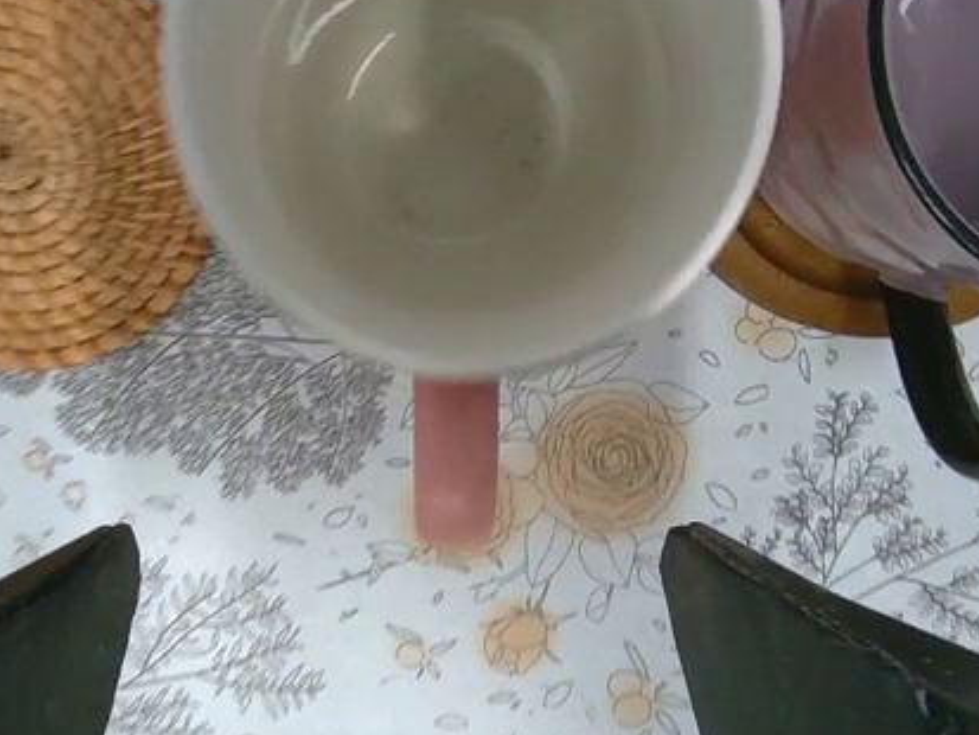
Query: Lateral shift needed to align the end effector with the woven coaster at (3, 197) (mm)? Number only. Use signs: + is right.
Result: -100
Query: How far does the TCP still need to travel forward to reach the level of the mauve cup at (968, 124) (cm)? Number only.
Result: 10.6
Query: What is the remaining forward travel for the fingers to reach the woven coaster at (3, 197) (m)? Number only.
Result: 0.112
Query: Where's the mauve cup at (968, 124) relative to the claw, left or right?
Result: right
